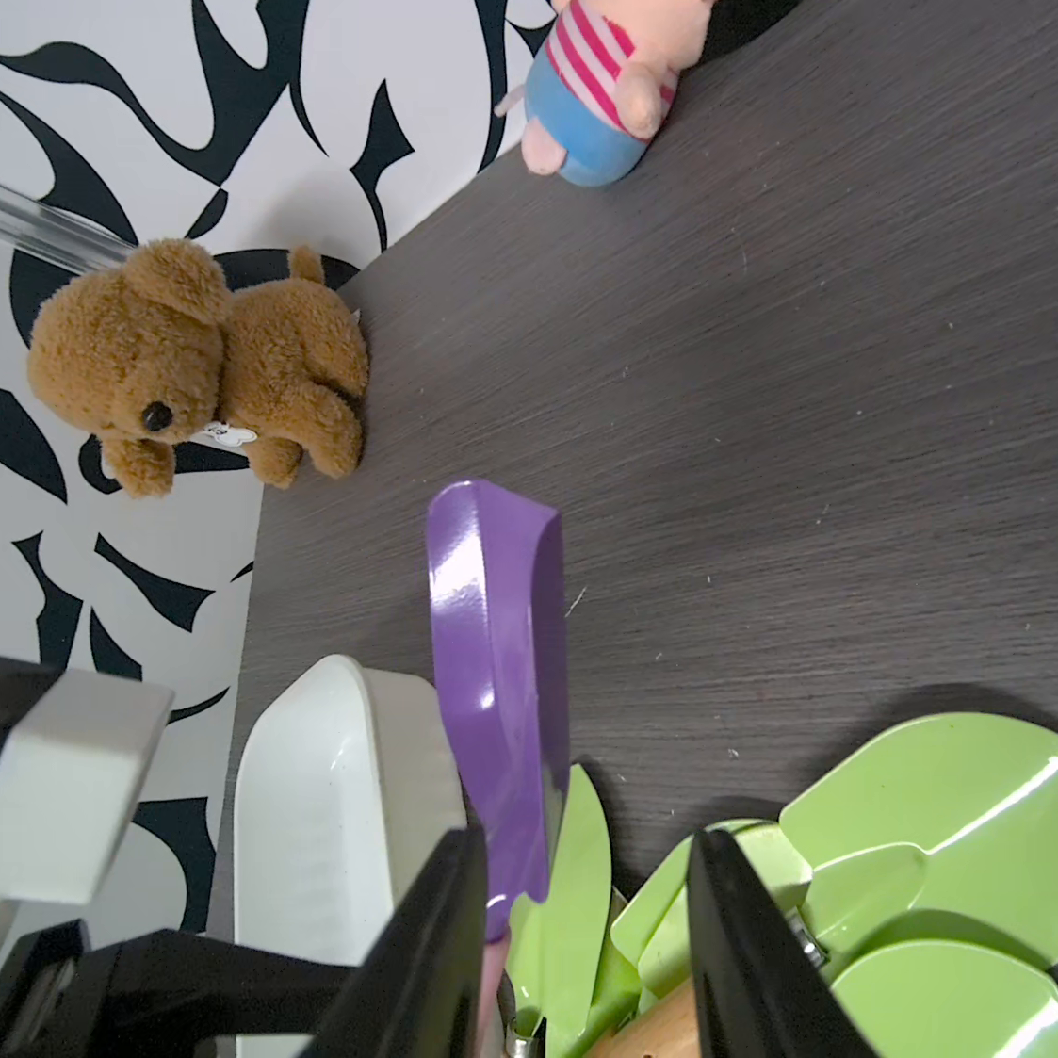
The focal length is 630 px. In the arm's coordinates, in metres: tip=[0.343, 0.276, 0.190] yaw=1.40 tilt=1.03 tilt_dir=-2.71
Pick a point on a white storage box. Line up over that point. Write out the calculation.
White storage box: pixel (313, 809)
Going straight down, the gripper lands at: (940, 791)
Gap right in the image ≈ -0.389 m
Gap up in the image ≈ -0.035 m
Image right, in the arm's axes = (cos(yaw), sin(yaw)) = (cos(1.40), sin(1.40)) = (0.170, 0.985)
Image up, in the arm's axes = (-sin(yaw), cos(yaw)) = (-0.985, 0.170)
Move = gap right × image right + gap up × image up = -0.389 × (0.170, 0.985) + (-0.035) × (-0.985, 0.170) = (-0.032, -0.389) m
New position = tip + move = (0.343, 0.276) + (-0.032, -0.389) = (0.311, -0.113) m
Length of the move = √((-0.032)² + (-0.389)²) = 0.390 m
Lined up before the move (within 0.02 m)? 0.390 ≥ 0.02, so no
